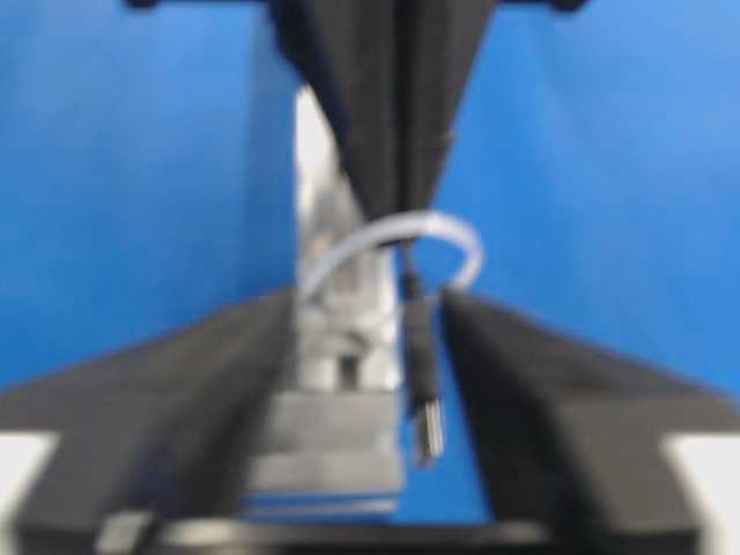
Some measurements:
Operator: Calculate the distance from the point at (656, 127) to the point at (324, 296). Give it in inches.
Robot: approx 7.7 inches
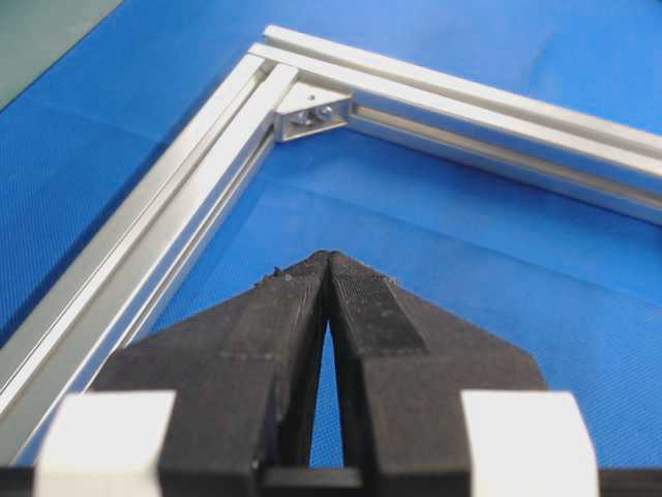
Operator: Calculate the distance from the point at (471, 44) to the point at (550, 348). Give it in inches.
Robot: approx 7.9 inches
